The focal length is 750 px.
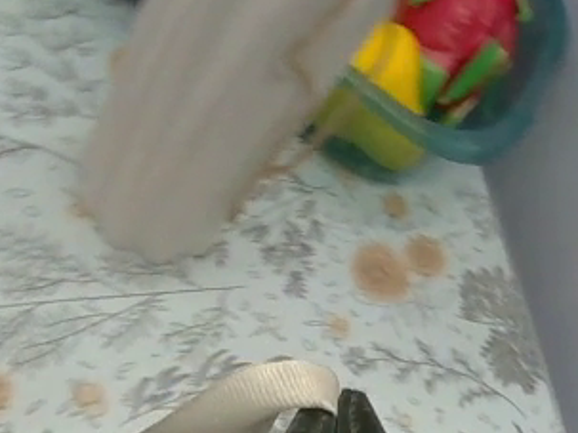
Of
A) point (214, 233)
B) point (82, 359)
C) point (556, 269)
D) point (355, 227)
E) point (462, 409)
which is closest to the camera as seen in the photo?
point (82, 359)

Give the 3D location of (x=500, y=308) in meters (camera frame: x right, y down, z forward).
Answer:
(0.142, 0.061, 0.490)

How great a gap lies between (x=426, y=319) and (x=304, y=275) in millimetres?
85

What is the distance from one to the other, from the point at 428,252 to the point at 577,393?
150mm

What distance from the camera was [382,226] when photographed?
47.9 centimetres

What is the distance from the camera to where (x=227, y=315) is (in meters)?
0.399

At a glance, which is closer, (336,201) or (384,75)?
(384,75)

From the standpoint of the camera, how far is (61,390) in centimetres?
34.2

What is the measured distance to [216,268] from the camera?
411 mm

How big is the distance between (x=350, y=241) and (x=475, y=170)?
13.9cm

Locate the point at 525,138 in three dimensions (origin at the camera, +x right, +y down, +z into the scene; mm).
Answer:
(179, -59, 567)

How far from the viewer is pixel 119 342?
366 mm

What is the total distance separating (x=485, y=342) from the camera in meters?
0.469

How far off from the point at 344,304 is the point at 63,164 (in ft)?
0.559

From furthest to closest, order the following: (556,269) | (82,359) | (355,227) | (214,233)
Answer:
(556,269)
(355,227)
(214,233)
(82,359)

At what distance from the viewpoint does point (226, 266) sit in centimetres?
41.4

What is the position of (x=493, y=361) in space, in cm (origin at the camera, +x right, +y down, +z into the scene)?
(13.0, 9.2, 46.4)

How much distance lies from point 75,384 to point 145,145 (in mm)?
115

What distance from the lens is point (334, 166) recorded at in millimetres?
486

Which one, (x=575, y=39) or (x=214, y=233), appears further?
(x=575, y=39)

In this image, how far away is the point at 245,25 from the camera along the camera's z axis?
263mm

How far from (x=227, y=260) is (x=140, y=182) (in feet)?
0.287
